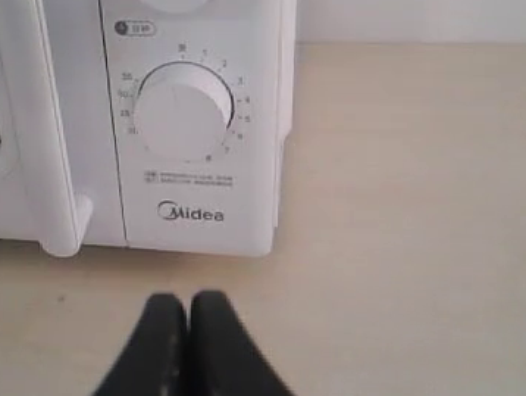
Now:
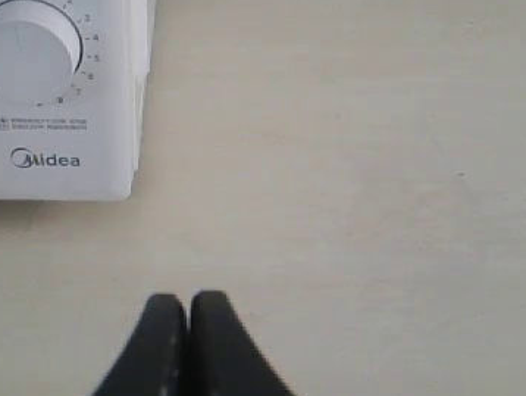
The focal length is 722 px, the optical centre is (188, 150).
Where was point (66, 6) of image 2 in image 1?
[221, 70]
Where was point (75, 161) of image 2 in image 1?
[219, 216]
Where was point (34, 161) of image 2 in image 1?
[180, 214]
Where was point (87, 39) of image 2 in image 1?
[239, 100]
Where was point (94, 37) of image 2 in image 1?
[246, 99]
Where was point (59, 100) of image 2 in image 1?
[208, 158]
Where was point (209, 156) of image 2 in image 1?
[350, 216]
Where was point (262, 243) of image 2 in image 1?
[406, 312]
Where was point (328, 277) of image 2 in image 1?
[478, 355]
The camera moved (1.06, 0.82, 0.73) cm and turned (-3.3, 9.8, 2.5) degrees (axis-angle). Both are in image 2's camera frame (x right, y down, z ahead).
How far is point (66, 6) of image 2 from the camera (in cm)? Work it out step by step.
In image 1: (221, 70)
Lens distortion: small
Without the rotation = (221, 70) rotated by (3.3, -9.8, -2.5) degrees = (92, 28)
Parallax in x = 92 - 66 = 26 px
Pixels from centre = 92 - 188 = -96 px
Depth = (focal length * move right - pixels from centre * move ahead) / parallax = (722 * 1.06 - (-96) * 0.73) / 26 = (765.32 - (-70.08)) / 26 = 835.4 / 26 = 32.1 cm
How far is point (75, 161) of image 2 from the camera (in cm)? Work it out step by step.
In image 1: (219, 216)
Lens distortion: small
Without the rotation = (219, 216) rotated by (3.3, -9.8, -2.5) degrees = (97, 176)
Parallax in x = 97 - 75 = 22 px
Pixels from centre = 97 - 188 = -91 px
Depth = (focal length * move right - pixels from centre * move ahead) / parallax = (722 * 1.06 - (-91) * 0.73) / 22 = (765.32 - (-66.43)) / 22 = 831.75 / 22 = 37.8 cm
